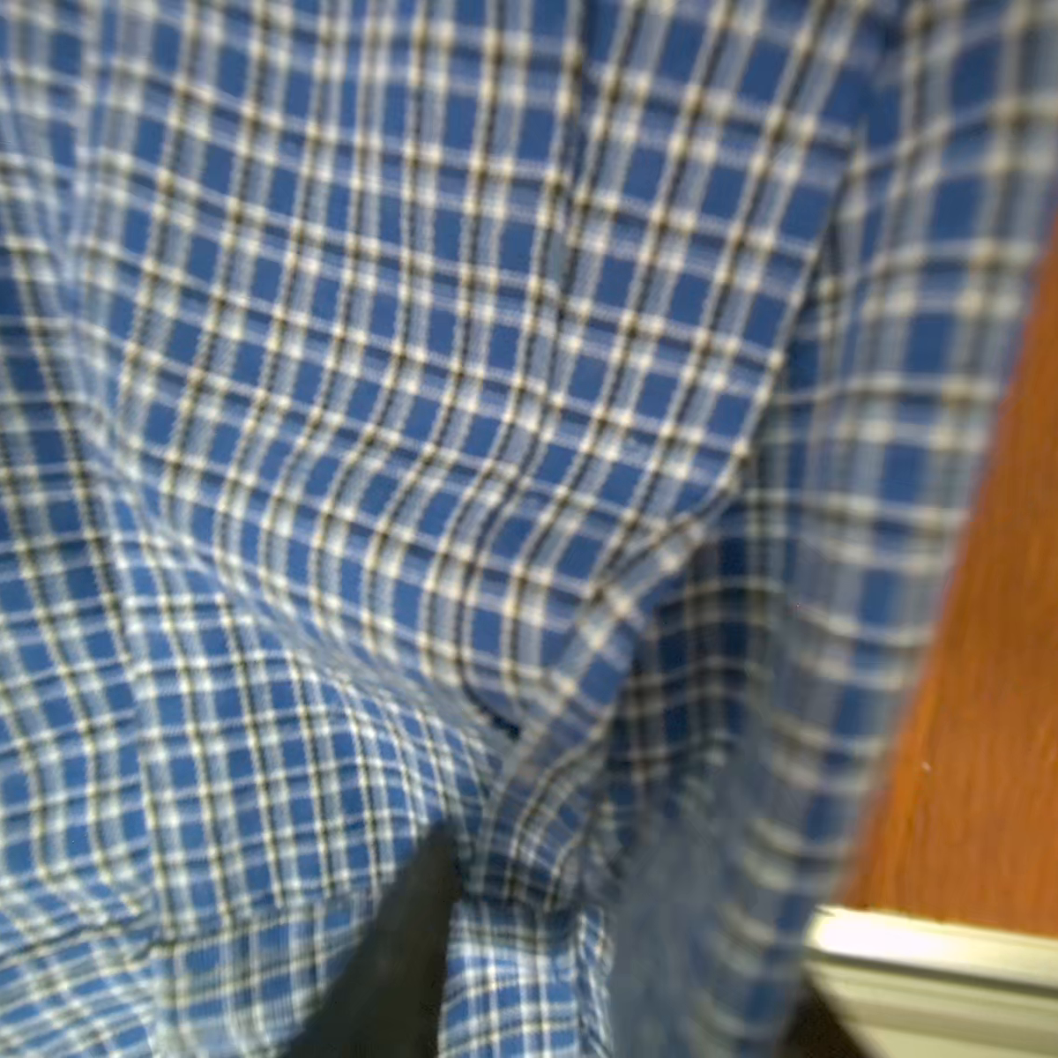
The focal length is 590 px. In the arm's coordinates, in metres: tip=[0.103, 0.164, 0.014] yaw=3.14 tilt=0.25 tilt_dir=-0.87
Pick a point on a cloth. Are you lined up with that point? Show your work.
Cloth: at (383, 391)
Where the gripper would land: (573, 857)
Error right in the picture ≈ -0.023 m
Error up in the picture ≈ 0.068 m
Picture right, in the arm's axes = (cos(yaw), sin(yaw)) = (cos(3.14), sin(3.14)) = (-1.000, 0.002)
Picture up, in the arm's axes = (-sin(yaw), cos(yaw)) = (-0.002, -1.000)
Move = error right × picture right + error up × picture up = -0.023 × (-1.000, 0.002) + 0.068 × (-0.002, -1.000) = (0.023, -0.068) m
Target = tip + move = (0.103, 0.164) + (0.023, -0.068) = (0.126, 0.096) m
Length of the move = √(0.023² + (-0.068)²) = 0.072 m
Lined up (within 0.02 m)? 0.072 ≥ 0.02, so no
